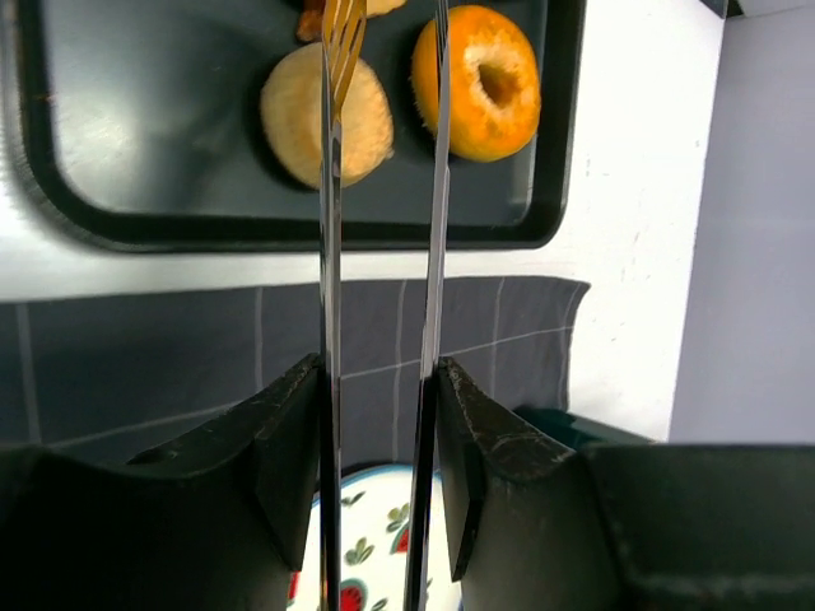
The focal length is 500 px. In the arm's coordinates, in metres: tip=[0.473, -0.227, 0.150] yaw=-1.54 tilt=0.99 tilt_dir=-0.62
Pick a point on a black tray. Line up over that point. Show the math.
Black tray: pixel (148, 153)
Spot straight below the gripper: (211, 315)
Error right in the picture ≈ -0.024 m
Error up in the picture ≈ 0.074 m
Picture right, in the arm's axes = (cos(yaw), sin(yaw)) = (cos(-1.54), sin(-1.54)) = (0.031, -1.000)
Picture up, in the arm's axes = (-sin(yaw), cos(yaw)) = (1.000, 0.031)
Move = error right × picture right + error up × picture up = -0.024 × (0.031, -1.000) + 0.074 × (1.000, 0.031) = (0.073, 0.026) m
New position = tip + move = (0.473, -0.227) + (0.073, 0.026) = (0.546, -0.201) m
Distance to move = √(0.073² + 0.026²) = 0.077 m
Lined up before the move (within 0.02 m)? 0.077 ≥ 0.02, so no
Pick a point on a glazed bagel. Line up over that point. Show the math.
Glazed bagel: pixel (493, 66)
Spot straight below the gripper: (211, 315)
Error right in the picture ≈ 0.163 m
Error up in the picture ≈ 0.138 m
Picture right, in the arm's axes = (cos(yaw), sin(yaw)) = (cos(-1.54), sin(-1.54)) = (0.031, -1.000)
Picture up, in the arm's axes = (-sin(yaw), cos(yaw)) = (1.000, 0.031)
Move = error right × picture right + error up × picture up = 0.163 × (0.031, -1.000) + 0.138 × (1.000, 0.031) = (0.143, -0.159) m
New position = tip + move = (0.473, -0.227) + (0.143, -0.159) = (0.616, -0.386) m
Distance to move = √(0.143² + (-0.159)²) = 0.214 m
Lined up before the move (within 0.02 m)? 0.214 ≥ 0.02, so no
